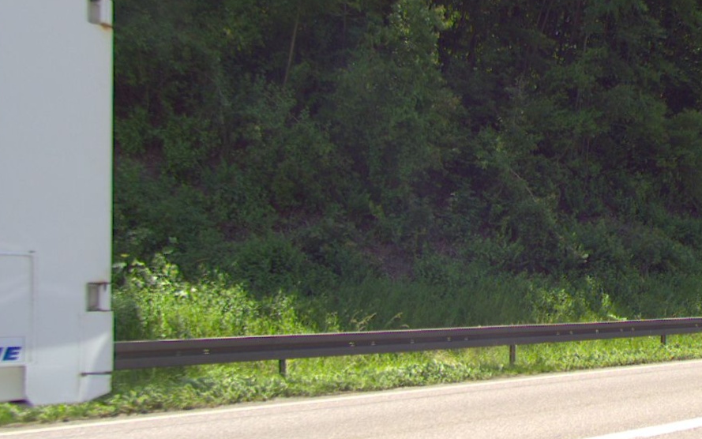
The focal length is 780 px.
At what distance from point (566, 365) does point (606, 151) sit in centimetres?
1787

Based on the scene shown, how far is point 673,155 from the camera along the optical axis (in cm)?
2761

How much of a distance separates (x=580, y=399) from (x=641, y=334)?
5443 mm

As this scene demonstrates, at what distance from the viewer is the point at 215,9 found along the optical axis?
2.34m

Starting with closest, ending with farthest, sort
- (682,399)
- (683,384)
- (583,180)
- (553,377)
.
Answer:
(682,399), (683,384), (553,377), (583,180)

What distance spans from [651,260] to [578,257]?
9.24 ft

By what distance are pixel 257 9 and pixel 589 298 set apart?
56.0 ft

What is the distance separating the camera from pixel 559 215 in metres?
23.5

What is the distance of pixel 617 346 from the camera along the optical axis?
14043 mm

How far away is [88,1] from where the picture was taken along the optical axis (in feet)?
7.14

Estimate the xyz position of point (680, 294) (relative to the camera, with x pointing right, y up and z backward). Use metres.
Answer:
(8.91, -1.92, -19.98)

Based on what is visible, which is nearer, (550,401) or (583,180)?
(550,401)

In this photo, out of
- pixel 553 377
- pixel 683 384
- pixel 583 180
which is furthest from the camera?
pixel 583 180

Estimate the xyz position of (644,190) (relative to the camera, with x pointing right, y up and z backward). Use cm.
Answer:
(1086, 108, -2768)

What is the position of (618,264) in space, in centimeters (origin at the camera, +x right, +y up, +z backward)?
(723, -112, -2023)

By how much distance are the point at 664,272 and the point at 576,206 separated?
4121mm

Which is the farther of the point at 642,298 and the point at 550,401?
the point at 642,298

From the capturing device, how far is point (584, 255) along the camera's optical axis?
61.6 feet

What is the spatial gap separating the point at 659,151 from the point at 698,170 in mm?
1600

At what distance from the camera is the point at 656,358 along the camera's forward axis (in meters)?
13.3

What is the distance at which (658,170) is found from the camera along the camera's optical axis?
2927 centimetres

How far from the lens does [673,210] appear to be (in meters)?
27.8

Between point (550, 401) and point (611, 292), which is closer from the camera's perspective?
point (550, 401)
